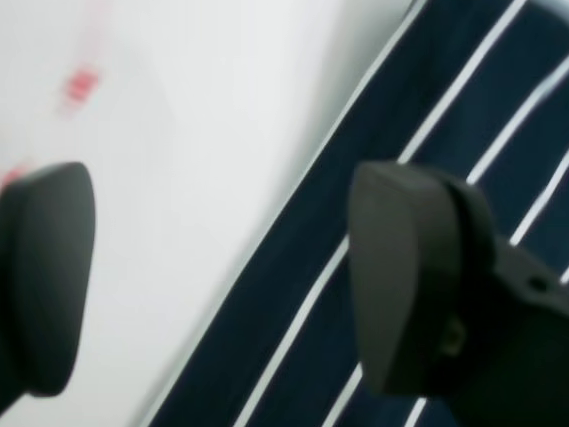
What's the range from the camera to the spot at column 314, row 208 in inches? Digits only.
7.7
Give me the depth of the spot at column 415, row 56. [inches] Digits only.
8.6
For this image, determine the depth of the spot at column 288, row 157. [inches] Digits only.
7.8
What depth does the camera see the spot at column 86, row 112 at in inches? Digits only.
7.2
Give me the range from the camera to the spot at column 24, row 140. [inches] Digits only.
6.8
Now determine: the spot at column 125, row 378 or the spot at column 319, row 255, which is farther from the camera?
spot at column 319, row 255
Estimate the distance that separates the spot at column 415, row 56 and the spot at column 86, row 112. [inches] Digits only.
5.0
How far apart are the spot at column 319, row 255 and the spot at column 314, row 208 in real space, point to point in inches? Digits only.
0.7
